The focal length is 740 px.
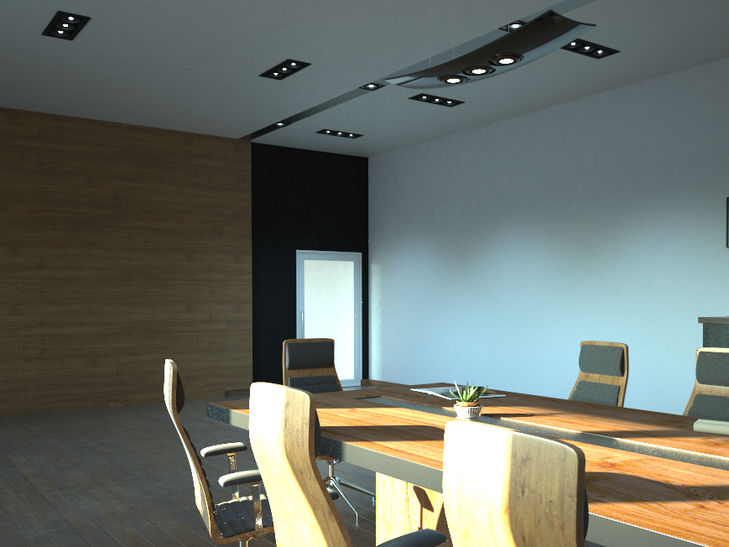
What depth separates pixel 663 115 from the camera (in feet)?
25.4

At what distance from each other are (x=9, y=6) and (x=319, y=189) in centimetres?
606

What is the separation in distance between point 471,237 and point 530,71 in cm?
293

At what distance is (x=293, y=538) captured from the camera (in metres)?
2.44

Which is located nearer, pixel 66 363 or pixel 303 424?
pixel 303 424

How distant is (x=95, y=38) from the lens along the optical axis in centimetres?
677

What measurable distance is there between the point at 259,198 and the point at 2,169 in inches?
136

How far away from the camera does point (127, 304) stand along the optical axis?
9877mm

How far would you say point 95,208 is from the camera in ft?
31.8

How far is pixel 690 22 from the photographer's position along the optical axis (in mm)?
6321

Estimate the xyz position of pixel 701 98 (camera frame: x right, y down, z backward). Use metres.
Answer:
(3.34, -1.73, -7.41)

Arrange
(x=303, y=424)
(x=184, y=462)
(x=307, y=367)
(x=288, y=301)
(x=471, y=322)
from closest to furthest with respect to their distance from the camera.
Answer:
(x=303, y=424), (x=307, y=367), (x=184, y=462), (x=471, y=322), (x=288, y=301)

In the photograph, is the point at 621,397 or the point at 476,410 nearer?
the point at 476,410

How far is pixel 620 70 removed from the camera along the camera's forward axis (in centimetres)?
762

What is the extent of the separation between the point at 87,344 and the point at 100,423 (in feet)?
4.96

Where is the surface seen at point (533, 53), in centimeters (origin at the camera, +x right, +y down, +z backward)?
(79, -103, -354)

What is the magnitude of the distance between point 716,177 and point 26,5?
20.7ft

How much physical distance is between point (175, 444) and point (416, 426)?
4.35 m

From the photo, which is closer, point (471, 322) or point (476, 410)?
point (476, 410)

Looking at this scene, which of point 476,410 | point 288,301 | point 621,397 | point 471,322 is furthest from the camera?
point 288,301

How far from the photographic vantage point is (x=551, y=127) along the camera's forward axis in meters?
9.02

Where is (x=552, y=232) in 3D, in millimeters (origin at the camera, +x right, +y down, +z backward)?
(2265, -488, -8955)

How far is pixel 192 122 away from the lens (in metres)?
9.91
